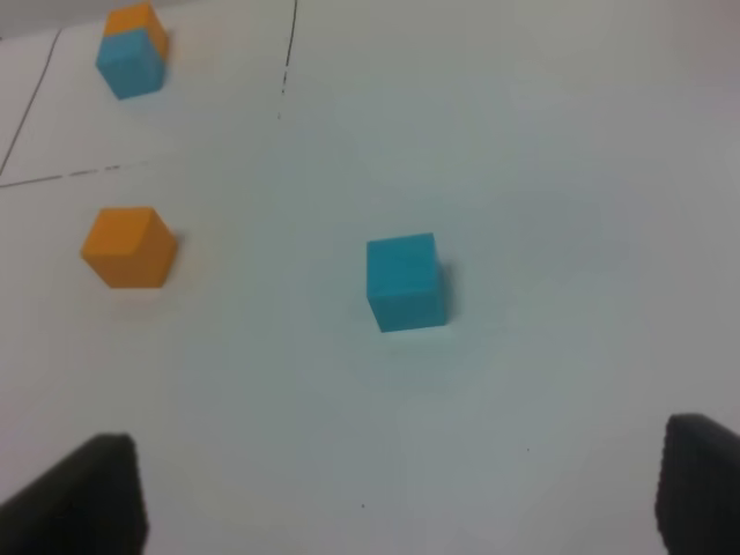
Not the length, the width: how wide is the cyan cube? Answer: roughly 43mm
